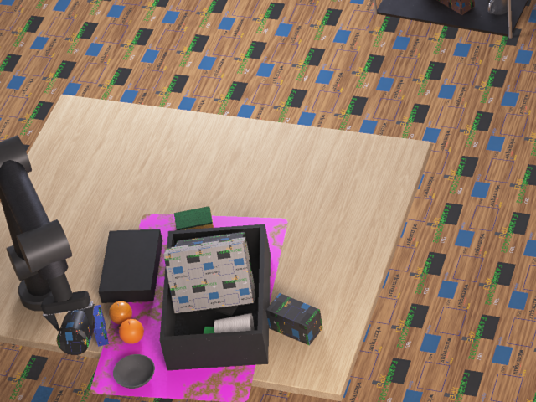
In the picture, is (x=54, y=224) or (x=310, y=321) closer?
(x=54, y=224)

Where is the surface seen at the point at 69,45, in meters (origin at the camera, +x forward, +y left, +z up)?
(6.614, 0.718, 0.563)

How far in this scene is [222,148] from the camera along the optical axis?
5.225 meters

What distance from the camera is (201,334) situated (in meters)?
4.581

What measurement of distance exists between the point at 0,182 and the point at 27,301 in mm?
561

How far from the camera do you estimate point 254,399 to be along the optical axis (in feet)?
17.590

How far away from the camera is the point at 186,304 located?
4.692 metres

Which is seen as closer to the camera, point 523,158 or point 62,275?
point 62,275

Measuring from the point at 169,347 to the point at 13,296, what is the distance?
550mm

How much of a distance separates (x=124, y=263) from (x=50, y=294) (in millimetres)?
212

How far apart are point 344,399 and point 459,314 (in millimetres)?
457

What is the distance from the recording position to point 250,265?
477.7 centimetres

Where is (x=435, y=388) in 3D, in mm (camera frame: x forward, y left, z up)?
(5306, -486, -544)

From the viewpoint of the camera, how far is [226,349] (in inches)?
181.29

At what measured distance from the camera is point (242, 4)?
262.04 inches

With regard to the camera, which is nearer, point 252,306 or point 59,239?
point 59,239

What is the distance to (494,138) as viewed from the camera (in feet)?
19.693
